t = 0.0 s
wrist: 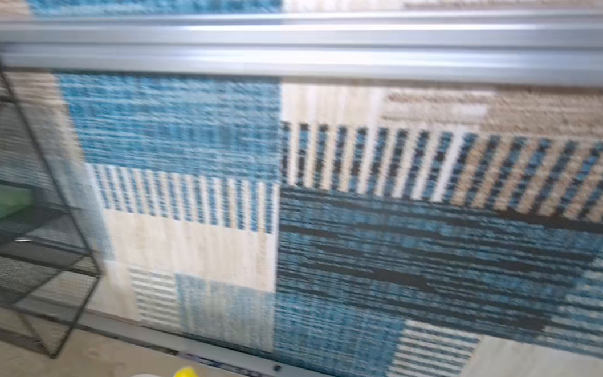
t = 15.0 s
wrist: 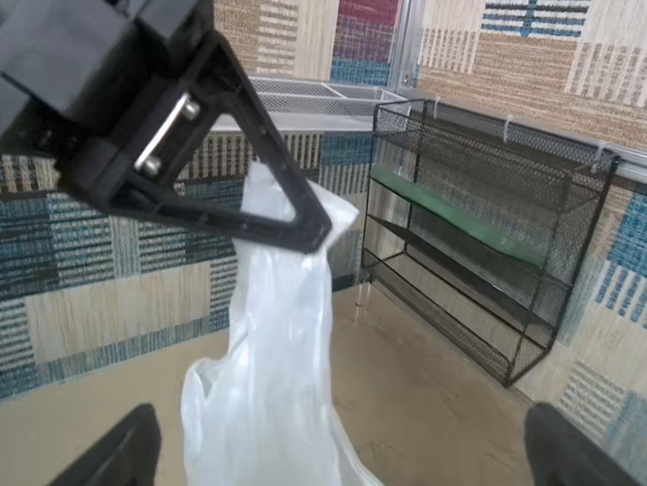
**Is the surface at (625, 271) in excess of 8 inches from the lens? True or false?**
true

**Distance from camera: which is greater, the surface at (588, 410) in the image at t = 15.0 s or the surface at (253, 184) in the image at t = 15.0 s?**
the surface at (588, 410) in the image at t = 15.0 s

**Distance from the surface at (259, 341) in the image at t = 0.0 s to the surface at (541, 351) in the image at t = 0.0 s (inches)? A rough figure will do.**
12 inches

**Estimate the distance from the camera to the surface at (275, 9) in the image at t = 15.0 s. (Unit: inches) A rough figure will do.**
22 inches

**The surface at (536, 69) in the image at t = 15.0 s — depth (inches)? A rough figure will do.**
21 inches

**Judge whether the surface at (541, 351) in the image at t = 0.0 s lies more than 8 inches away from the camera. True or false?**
true

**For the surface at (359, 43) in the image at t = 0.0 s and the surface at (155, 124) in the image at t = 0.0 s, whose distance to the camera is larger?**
the surface at (155, 124) in the image at t = 0.0 s

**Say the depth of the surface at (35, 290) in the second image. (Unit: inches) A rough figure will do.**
22 inches

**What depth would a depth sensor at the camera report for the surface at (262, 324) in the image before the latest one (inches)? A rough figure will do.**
19 inches

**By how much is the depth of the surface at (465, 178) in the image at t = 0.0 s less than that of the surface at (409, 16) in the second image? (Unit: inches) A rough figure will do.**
13 inches

